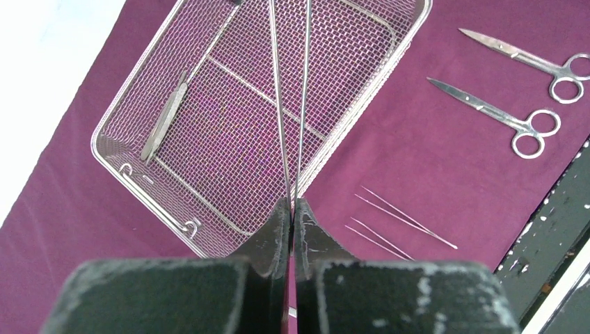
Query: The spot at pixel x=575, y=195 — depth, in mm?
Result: about 290mm
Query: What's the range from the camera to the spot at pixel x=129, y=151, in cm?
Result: about 40.6cm
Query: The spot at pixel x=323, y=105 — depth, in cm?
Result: about 36.5cm
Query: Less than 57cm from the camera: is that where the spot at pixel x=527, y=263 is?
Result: yes
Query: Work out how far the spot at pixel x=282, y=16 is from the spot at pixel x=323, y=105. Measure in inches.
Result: about 5.2in
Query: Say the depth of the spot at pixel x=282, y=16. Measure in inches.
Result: about 15.1in
